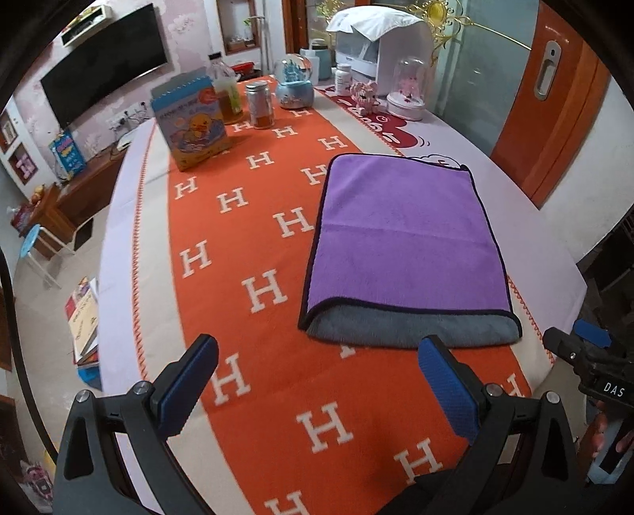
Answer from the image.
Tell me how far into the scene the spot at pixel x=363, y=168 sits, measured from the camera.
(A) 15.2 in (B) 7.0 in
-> (A)
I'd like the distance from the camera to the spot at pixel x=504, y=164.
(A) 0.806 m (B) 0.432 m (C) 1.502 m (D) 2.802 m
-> (B)
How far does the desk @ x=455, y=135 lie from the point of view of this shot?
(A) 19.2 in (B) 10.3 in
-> (A)
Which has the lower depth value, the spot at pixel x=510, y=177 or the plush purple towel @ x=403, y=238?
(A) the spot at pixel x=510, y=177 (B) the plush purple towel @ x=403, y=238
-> (B)
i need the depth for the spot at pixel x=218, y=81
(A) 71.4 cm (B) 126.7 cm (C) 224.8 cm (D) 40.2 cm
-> (D)
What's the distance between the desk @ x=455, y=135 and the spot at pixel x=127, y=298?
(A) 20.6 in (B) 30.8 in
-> (B)
